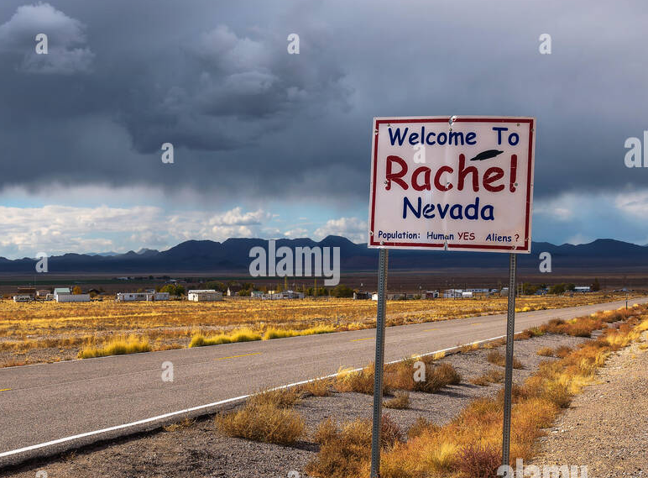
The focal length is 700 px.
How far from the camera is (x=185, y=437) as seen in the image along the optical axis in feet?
31.5

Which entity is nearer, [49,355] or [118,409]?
[118,409]

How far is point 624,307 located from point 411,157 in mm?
71035

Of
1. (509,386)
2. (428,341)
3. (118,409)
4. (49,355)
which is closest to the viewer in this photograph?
(509,386)

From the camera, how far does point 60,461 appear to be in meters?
8.04

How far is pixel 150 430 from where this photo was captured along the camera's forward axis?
9.85 m

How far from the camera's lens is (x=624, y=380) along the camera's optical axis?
53.1 ft

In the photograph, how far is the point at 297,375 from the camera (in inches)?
645

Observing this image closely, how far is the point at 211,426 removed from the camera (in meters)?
10.4

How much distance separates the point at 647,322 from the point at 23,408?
3978cm

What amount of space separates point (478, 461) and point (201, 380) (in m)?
8.61

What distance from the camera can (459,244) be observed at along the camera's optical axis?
23.5 ft

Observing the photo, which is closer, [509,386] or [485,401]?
[509,386]

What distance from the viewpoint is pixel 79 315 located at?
194 ft

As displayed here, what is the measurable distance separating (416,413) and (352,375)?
3229 mm

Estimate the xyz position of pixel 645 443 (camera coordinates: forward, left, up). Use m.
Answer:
(9.46, -4.35, -2.78)

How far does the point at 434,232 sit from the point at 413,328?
1189 inches

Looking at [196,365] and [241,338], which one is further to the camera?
[241,338]

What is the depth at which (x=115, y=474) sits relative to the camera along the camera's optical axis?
25.1 ft

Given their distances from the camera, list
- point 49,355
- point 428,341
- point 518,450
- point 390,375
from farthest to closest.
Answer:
point 428,341
point 49,355
point 390,375
point 518,450

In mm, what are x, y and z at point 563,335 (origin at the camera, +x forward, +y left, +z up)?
(34297, -11646, -4727)

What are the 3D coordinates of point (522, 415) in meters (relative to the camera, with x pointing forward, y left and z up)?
(11.04, -3.15, -2.80)

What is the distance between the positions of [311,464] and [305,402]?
4.61 metres
